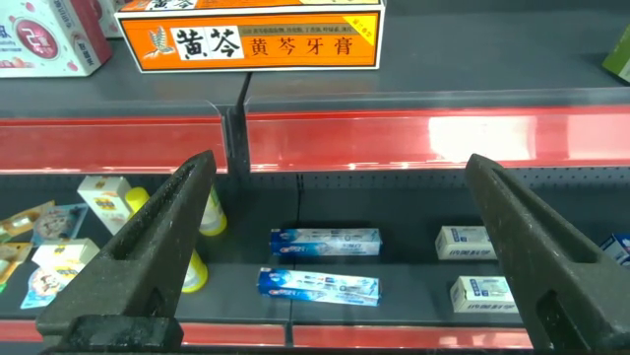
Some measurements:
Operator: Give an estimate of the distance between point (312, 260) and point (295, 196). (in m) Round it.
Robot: Around 0.15 m.
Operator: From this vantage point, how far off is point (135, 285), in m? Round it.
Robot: Around 0.07 m.
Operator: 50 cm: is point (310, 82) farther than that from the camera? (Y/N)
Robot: N.
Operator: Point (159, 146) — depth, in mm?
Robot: Around 227 mm.
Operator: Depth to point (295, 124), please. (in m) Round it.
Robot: Around 0.22 m.
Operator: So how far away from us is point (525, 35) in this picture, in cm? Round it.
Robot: Around 28 cm.
